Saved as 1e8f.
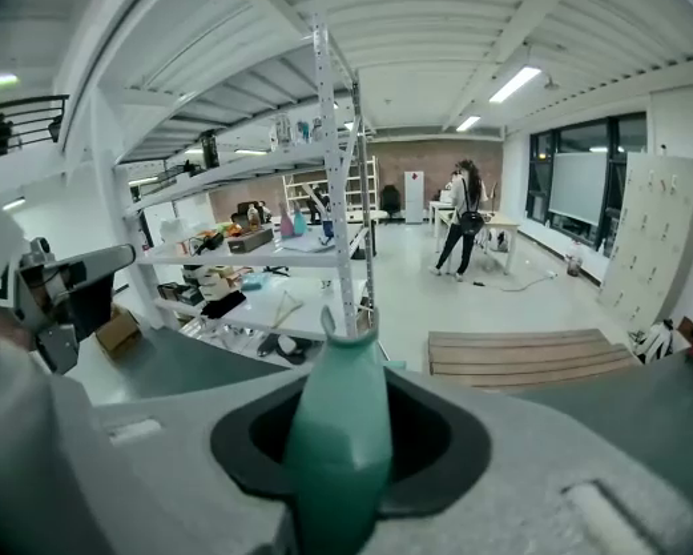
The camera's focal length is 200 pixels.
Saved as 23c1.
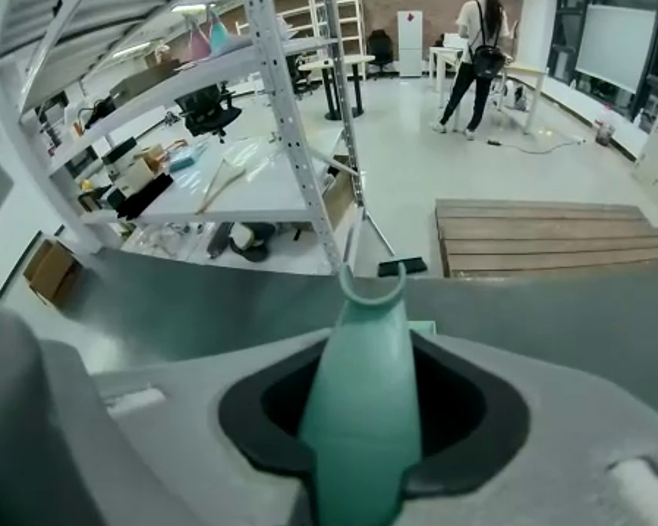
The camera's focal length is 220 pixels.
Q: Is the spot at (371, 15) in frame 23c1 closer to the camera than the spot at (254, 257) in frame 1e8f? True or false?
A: False
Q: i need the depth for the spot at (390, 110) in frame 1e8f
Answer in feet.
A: About 11.2 feet
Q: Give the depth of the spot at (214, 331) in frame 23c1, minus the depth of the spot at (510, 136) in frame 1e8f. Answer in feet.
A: -9.5 feet
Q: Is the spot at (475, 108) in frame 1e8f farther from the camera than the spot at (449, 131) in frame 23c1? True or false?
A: True
